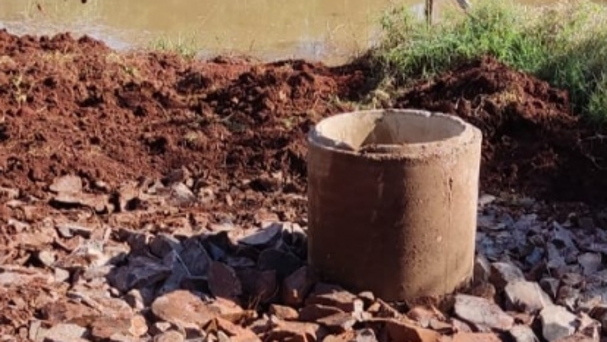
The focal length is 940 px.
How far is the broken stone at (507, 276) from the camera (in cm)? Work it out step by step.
Edge pixels: (490, 275), (524, 275)
Physical span ≈ 15.4 cm
Span in pixels = 524 − 490 = 34 px
Distance = focal length × physical span / span in pixels = 940 × 15.4 / 34 = 425.8 cm
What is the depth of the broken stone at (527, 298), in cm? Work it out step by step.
Edge pixels: (503, 290), (551, 302)
Physical span ≈ 21.7 cm
Span in pixels = √((551 − 503)² + (302 − 290)²) = 49 px
Distance = focal length × physical span / span in pixels = 940 × 21.7 / 49 = 416.3 cm
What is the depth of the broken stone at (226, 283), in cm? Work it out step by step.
Edge pixels: (224, 262), (224, 298)
Physical span ≈ 15.6 cm
Span in pixels = 298 − 262 = 36 px
Distance = focal length × physical span / span in pixels = 940 × 15.6 / 36 = 407.3 cm
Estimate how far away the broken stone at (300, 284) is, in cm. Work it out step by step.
Edge pixels: (308, 266), (284, 304)
Physical span ≈ 19.2 cm
Span in pixels = √((308 − 284)² + (304 − 266)²) = 45 px
Distance = focal length × physical span / span in pixels = 940 × 19.2 / 45 = 401.1 cm
